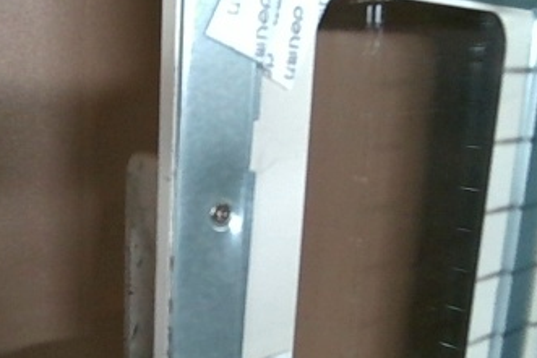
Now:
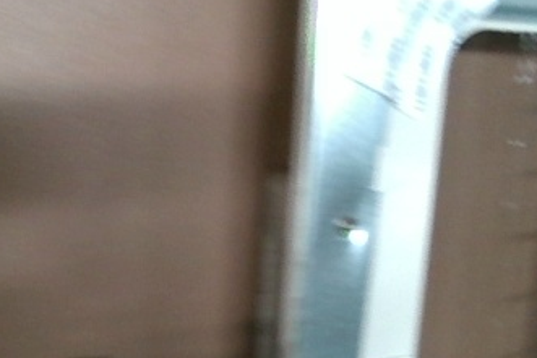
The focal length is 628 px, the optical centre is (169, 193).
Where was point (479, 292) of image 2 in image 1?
[334, 264]
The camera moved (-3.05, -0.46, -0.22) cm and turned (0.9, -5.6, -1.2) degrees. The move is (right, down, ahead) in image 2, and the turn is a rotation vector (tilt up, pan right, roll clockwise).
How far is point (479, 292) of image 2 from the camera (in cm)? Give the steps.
Match in image 1: (334, 264)
Lens distortion: small
Corrected for the turn = (334, 264) rotated by (-0.9, 5.6, 1.2) degrees = (400, 281)
Shift in x = 400 - 479 = -79 px
Pixels from centre = 400 - 169 = 231 px
Depth = (focal length * move right - pixels from centre * move ahead) / shift = (628 * (-3.05) - 231 * (-0.22)) / (-79) = (-1915.4 - (-50.82)) / (-79) = -1864.58 / (-79) = 23.6 cm
